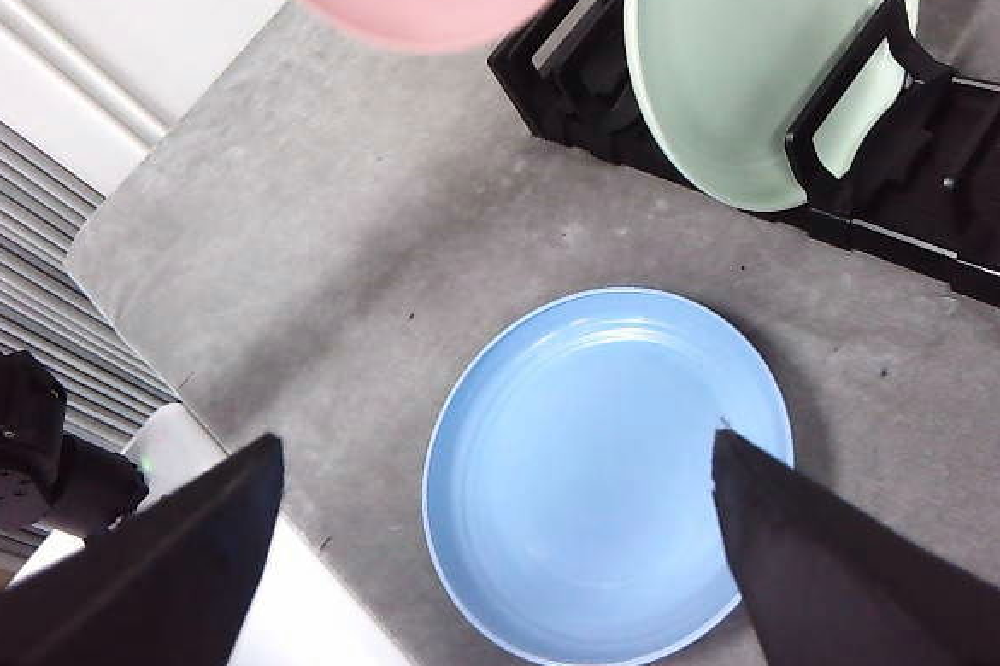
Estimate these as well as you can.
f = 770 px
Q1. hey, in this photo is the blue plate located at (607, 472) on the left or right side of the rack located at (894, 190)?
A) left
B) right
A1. A)

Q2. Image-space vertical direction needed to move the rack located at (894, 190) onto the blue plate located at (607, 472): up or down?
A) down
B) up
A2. A)

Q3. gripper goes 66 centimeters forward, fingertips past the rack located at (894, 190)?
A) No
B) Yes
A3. B)

